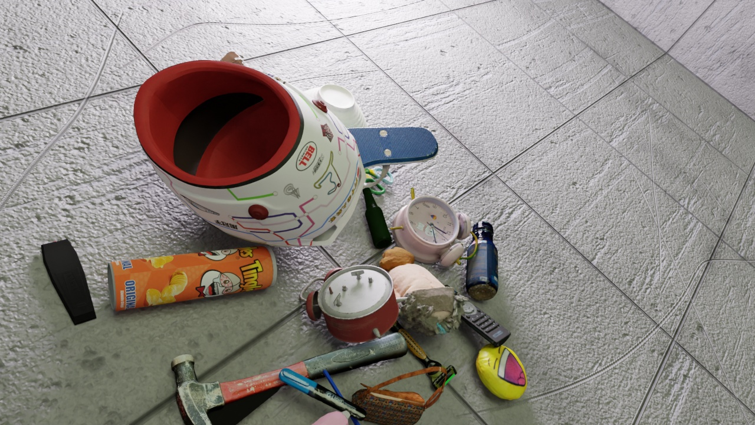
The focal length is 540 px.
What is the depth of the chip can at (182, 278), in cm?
73.7
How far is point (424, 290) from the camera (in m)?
0.82
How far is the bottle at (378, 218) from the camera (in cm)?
96.4
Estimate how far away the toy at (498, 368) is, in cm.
85.3
